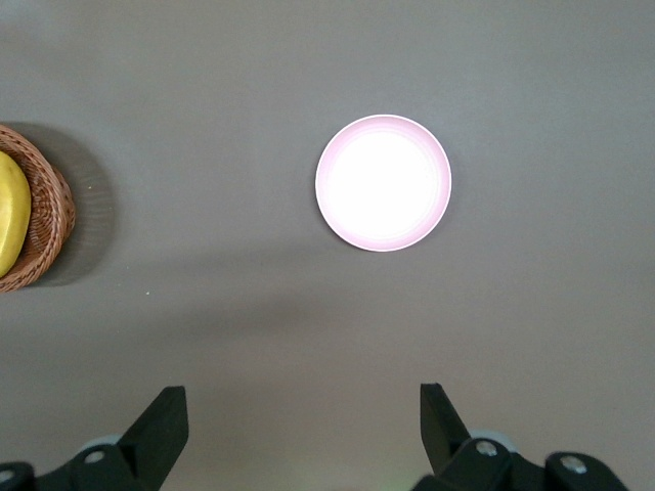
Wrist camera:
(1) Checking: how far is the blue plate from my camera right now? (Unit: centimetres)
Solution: There isn't a blue plate in this view.
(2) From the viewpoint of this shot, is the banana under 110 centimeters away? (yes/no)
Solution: yes
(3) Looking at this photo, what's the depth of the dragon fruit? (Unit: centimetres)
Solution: No dragon fruit in view, so I can't say.
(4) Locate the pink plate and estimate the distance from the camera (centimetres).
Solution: x=383, y=183, 58.5 centimeters
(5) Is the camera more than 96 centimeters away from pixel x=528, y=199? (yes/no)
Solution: no
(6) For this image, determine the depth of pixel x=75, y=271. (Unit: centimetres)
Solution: 62.4 centimeters
